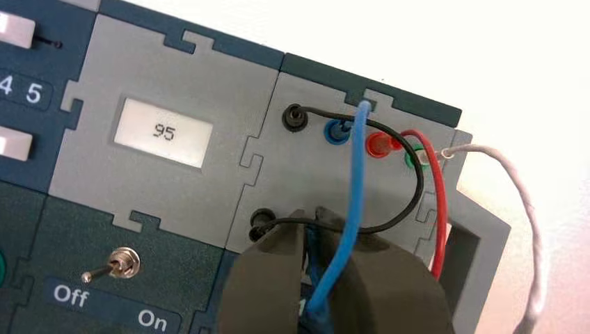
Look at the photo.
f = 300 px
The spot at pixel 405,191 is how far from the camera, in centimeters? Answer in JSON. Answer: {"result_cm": 15.7}
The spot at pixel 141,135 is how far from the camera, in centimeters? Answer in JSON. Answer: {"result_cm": 15.5}
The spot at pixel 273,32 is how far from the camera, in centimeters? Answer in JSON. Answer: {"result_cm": 15.9}
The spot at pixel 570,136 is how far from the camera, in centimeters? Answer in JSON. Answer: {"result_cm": 16.4}
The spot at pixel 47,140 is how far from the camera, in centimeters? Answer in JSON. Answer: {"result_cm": 15.4}
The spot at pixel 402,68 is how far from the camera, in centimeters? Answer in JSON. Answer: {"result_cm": 16.0}
